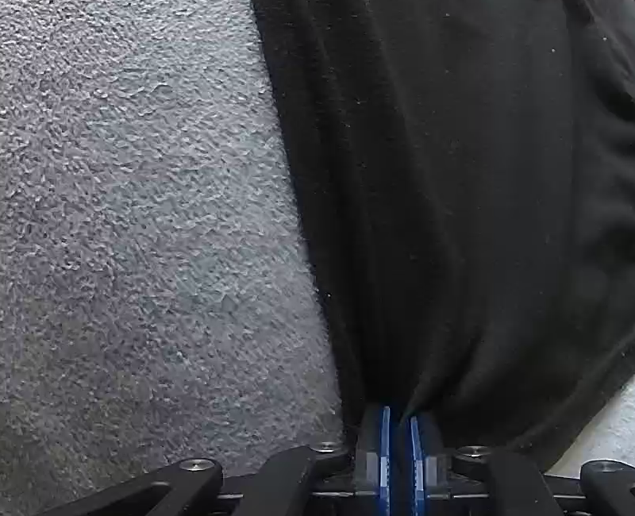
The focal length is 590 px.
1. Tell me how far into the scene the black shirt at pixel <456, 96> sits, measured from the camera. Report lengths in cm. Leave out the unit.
18.2
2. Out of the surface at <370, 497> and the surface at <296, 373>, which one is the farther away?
surface at <296, 373>
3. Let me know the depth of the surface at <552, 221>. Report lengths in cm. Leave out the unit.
20.2
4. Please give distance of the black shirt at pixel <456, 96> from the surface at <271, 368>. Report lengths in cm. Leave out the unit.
10.7
